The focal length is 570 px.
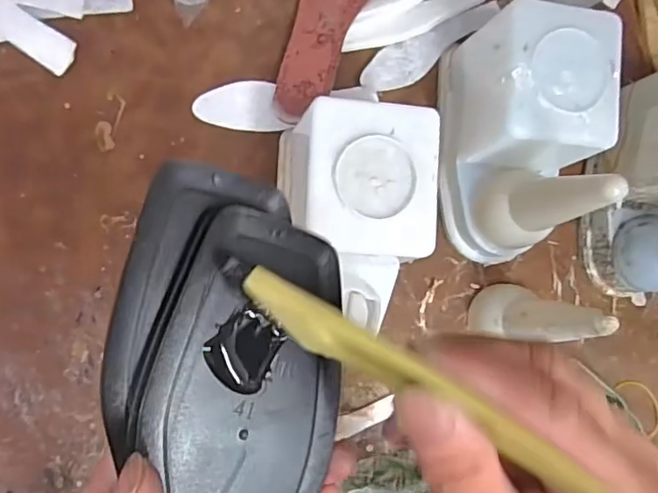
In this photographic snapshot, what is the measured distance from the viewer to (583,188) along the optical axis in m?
0.43

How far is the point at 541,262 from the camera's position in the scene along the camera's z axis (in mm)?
587

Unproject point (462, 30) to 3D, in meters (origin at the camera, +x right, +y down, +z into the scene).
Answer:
(0.126, -0.206, 0.577)

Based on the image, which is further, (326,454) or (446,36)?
(446,36)

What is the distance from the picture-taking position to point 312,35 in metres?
0.53

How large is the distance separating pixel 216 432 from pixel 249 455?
0.055 ft

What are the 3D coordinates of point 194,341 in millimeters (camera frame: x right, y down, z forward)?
(-46, 33, 194)

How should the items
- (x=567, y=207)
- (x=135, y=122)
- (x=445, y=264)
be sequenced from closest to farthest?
1. (x=567, y=207)
2. (x=135, y=122)
3. (x=445, y=264)

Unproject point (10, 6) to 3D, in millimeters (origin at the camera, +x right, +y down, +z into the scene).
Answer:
(-256, -192, 458)

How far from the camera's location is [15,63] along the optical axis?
477mm

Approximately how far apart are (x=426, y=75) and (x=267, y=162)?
17.8 centimetres

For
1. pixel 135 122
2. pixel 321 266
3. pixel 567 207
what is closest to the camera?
pixel 321 266

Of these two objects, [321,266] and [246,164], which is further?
[246,164]

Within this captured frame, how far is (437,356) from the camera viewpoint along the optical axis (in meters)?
0.16

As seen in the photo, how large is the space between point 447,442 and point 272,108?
410mm

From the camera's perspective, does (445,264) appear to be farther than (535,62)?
Yes

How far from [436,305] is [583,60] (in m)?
0.24

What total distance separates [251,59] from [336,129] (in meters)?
0.16

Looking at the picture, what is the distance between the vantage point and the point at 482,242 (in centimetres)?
53.5

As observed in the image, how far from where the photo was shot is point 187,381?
193mm

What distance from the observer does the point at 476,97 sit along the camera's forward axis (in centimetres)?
51.4

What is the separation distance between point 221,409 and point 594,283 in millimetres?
496

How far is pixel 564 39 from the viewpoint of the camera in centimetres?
47.3
